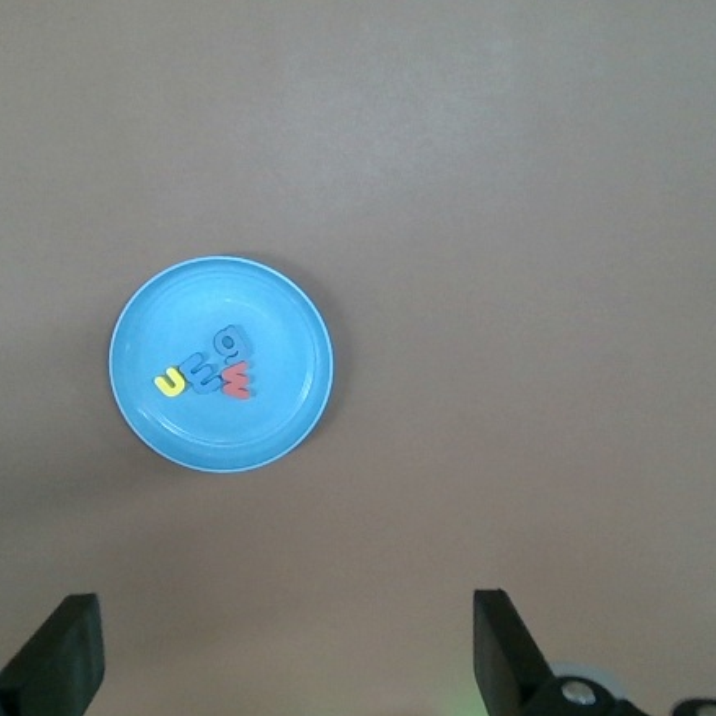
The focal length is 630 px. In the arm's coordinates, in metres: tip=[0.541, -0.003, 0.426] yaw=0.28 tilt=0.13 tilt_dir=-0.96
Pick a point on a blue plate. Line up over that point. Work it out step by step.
Blue plate: at (220, 344)
Going straight down, the gripper lands at: (295, 328)
Error right in the picture ≈ -0.068 m
Error up in the picture ≈ -0.013 m
Picture right, in the arm's axes = (cos(yaw), sin(yaw)) = (cos(0.28), sin(0.28)) = (0.961, 0.276)
Picture up, in the arm's axes = (-sin(yaw), cos(yaw)) = (-0.276, 0.961)
Move = error right · picture right + error up · picture up = -0.068 · (0.961, 0.276) + (-0.013) · (-0.276, 0.961) = (-0.062, -0.031) m
Target = tip + move = (0.541, -0.003) + (-0.062, -0.031) = (0.479, -0.034) m
Length of the move = √((-0.062)² + (-0.031)²) = 0.069 m
Already lined up (within 0.02 m)? 0.069 ≥ 0.02, so no
